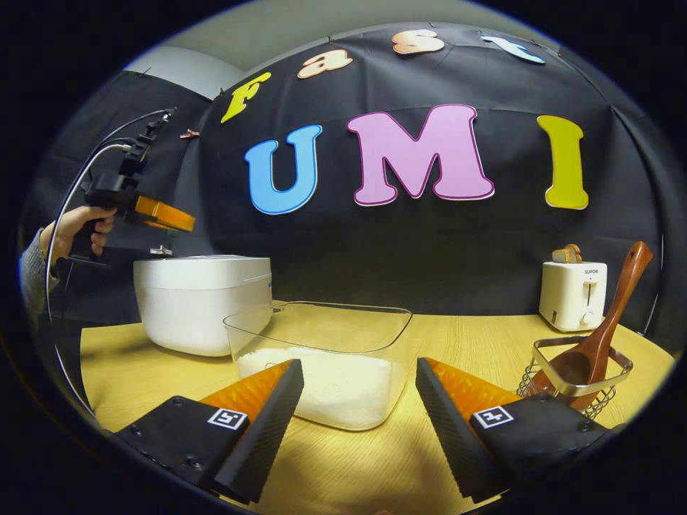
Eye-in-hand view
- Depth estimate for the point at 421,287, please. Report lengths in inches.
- 22.8 in
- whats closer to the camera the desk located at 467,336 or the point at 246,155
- The desk located at 467,336
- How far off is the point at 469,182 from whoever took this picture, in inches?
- 18.3 in
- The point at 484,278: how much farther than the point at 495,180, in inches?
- 2.6 in
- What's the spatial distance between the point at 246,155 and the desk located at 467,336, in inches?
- 36.2 in
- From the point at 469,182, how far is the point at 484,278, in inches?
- 10.9 in
